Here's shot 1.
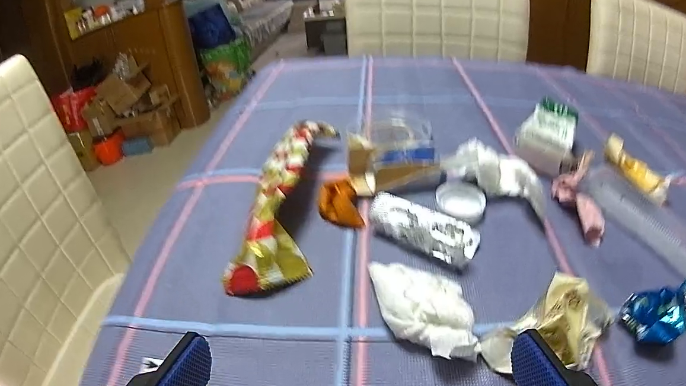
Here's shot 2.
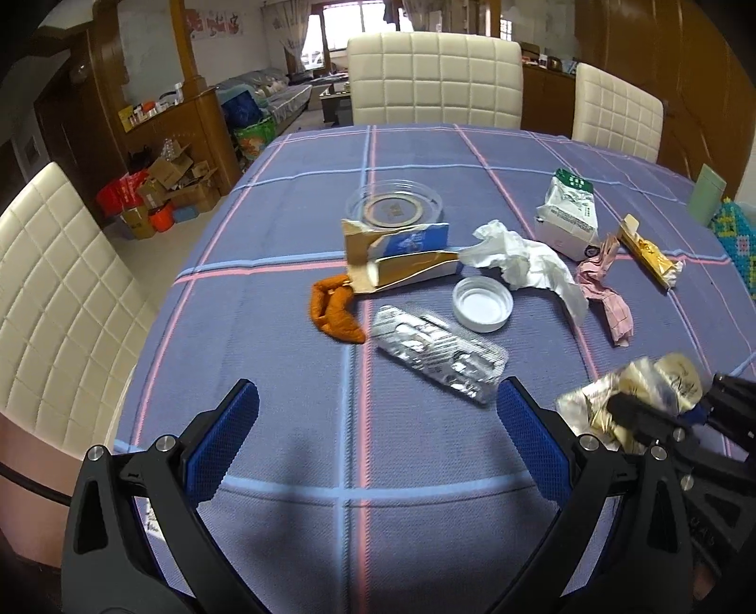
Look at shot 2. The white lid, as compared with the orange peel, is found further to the right in the image.
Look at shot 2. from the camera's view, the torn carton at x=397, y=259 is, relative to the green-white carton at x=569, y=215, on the left.
